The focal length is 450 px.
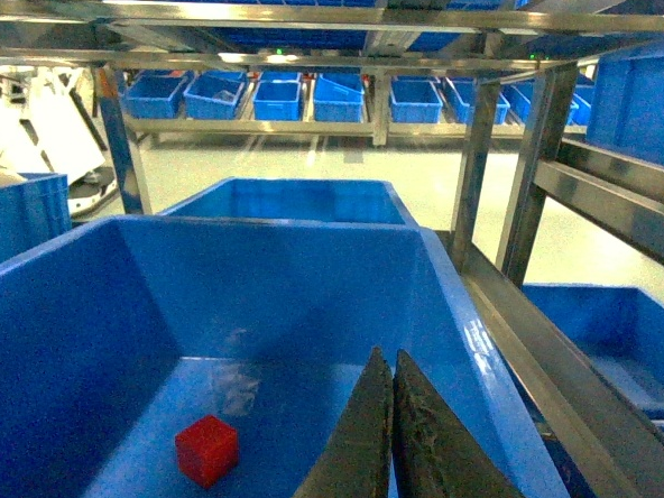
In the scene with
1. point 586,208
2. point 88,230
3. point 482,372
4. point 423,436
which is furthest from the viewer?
point 586,208

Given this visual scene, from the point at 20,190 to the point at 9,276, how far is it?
556mm

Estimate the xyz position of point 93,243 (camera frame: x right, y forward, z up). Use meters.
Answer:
(-0.237, 0.454, 0.005)

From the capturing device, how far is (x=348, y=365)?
1.711ft

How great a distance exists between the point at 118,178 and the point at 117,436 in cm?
59.9

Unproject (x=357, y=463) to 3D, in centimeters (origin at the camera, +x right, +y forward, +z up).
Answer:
(0.4, 6.6, -3.2)

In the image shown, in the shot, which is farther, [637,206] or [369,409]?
[637,206]

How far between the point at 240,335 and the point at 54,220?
59.3cm

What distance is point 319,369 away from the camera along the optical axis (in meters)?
0.513

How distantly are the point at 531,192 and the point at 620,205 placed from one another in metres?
0.284

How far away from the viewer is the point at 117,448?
400 millimetres

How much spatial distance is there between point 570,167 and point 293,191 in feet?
1.664

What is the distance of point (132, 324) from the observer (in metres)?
0.507

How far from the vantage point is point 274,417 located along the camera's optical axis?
43.9 centimetres

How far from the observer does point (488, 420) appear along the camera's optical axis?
199 mm

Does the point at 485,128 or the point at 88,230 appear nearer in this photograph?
the point at 88,230

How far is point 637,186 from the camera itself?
1.924ft

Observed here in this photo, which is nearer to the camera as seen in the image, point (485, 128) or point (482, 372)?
point (482, 372)

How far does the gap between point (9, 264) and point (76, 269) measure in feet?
0.217

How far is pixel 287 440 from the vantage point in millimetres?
410

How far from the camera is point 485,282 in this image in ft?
2.614

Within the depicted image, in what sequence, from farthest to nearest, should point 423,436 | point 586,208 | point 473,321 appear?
1. point 586,208
2. point 473,321
3. point 423,436

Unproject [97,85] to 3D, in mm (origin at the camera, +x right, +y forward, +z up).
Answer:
(-416, 816, 290)
